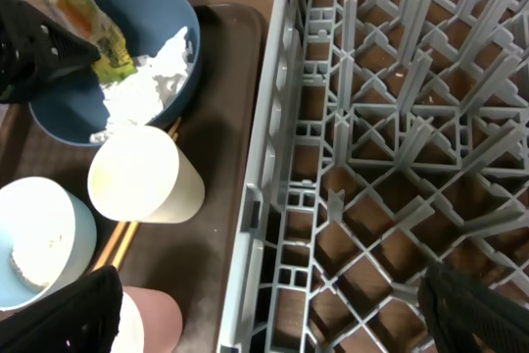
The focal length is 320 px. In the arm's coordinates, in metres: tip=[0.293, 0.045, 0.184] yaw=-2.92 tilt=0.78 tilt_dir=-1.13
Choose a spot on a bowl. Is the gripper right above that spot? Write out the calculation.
Bowl: at (31, 210)
Going straight down, the gripper lands at: (310, 287)
Gap right in the image ≈ -0.277 m
Gap up in the image ≈ 0.070 m
Image right, in the arm's axes = (cos(yaw), sin(yaw)) = (cos(-2.92), sin(-2.92)) = (-0.976, -0.220)
Image up, in the arm's axes = (-sin(yaw), cos(yaw)) = (0.220, -0.976)
Move = gap right × image right + gap up × image up = -0.277 × (-0.976, -0.220) + 0.070 × (0.220, -0.976) = (0.286, -0.007) m
Target = tip + move = (0.293, 0.045) + (0.286, -0.007) = (0.579, 0.038) m
Distance to move = √(0.286² + (-0.007)²) = 0.286 m
Lined up (within 0.02 m)? 0.286 ≥ 0.02, so no
